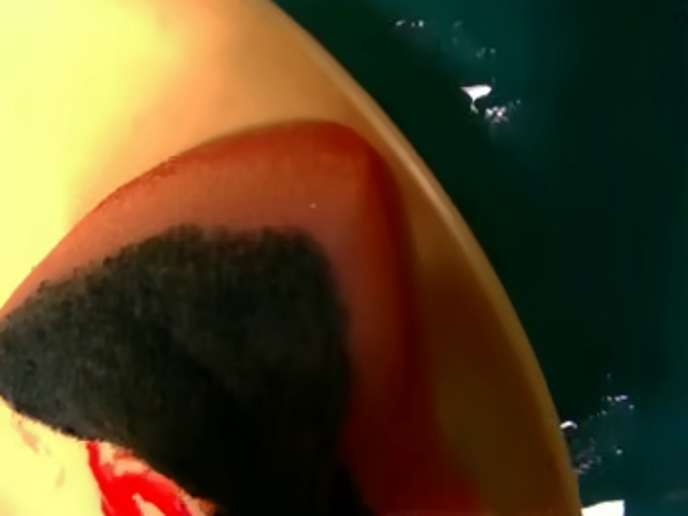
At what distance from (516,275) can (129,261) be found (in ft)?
0.155

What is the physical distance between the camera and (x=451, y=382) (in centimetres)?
8.4

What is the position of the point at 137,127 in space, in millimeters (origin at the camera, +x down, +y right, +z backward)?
(-18, -28, -84)

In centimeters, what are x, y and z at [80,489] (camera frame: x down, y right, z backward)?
(4.1, -4.7, -11.0)

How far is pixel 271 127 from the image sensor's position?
8.0 centimetres

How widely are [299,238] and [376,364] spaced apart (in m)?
0.018

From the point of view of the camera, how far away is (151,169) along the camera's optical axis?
0.086 meters

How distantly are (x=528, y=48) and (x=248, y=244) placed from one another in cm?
3.9

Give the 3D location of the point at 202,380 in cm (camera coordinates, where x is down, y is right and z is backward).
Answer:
(1.4, -1.6, -7.2)

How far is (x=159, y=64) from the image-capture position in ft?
0.265

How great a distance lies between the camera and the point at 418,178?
78 mm

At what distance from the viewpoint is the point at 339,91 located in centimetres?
7.7

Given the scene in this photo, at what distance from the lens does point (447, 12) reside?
0.247ft

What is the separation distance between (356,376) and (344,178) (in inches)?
0.91

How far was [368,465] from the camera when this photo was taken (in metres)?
0.082

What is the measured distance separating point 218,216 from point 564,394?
0.049 meters

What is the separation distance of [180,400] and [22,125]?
0.157 feet

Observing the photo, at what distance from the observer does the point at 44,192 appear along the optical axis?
0.091 meters
